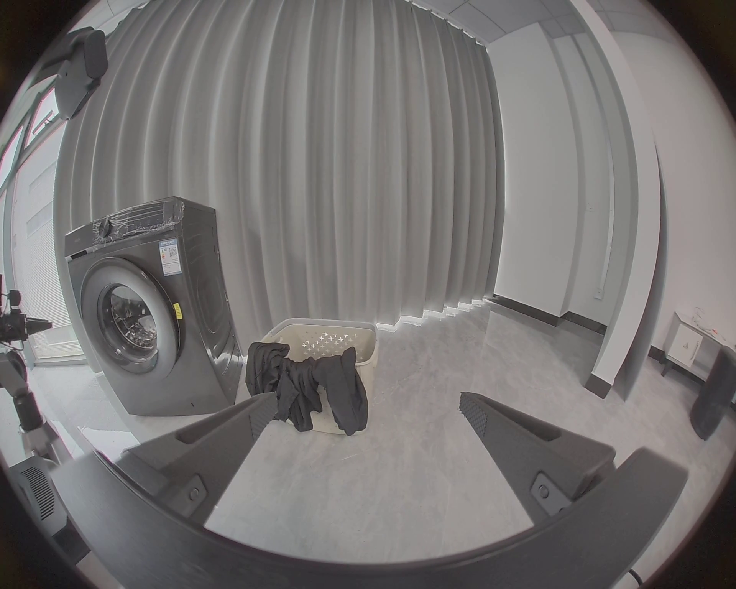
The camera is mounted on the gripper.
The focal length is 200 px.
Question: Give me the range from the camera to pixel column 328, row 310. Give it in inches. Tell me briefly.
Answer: 47.9 inches.

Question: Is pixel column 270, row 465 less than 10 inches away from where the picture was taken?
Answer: No

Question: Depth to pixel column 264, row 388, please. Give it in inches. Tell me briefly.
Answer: About 20.2 inches.

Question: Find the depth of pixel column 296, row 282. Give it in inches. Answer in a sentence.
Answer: Its depth is about 43.1 inches.

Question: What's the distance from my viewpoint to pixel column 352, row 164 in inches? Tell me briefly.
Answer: Maybe 39.6 inches.

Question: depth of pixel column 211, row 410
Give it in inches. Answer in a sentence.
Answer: The depth is 24.5 inches.

